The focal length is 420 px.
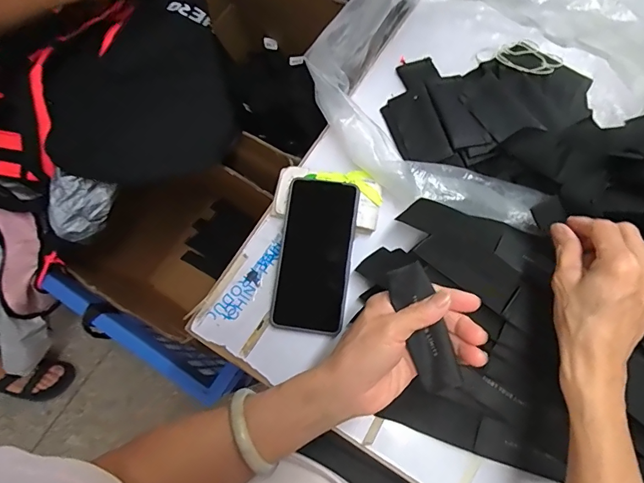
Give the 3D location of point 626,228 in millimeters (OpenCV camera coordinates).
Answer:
(237, -11, 307)

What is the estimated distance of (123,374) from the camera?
1.217 metres

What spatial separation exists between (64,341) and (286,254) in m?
1.042

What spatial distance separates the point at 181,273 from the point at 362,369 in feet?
3.475

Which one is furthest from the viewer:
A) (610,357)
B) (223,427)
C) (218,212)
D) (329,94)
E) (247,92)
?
(218,212)

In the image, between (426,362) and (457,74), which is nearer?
(426,362)

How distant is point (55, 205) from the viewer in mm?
697

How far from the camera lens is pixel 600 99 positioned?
494mm

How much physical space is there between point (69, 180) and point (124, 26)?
0.321 metres

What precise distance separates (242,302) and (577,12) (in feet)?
1.477

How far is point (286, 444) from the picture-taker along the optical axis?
1.097 ft

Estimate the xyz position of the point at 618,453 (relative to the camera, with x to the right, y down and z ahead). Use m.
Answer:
(0.203, 0.145, 0.269)

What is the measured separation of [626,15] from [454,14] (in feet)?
0.789

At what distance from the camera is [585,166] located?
1.254 ft

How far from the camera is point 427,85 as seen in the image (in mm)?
510

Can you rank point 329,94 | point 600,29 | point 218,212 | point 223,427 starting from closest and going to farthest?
point 223,427 < point 600,29 < point 329,94 < point 218,212

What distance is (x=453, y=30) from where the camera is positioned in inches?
21.44

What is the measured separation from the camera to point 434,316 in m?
0.328

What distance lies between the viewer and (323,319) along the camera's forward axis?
1.542 ft

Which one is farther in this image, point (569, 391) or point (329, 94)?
point (329, 94)

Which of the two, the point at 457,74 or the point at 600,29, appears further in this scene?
the point at 457,74

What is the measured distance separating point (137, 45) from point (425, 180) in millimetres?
660

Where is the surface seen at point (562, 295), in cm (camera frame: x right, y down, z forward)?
(18.1, 4.1, 30.1)
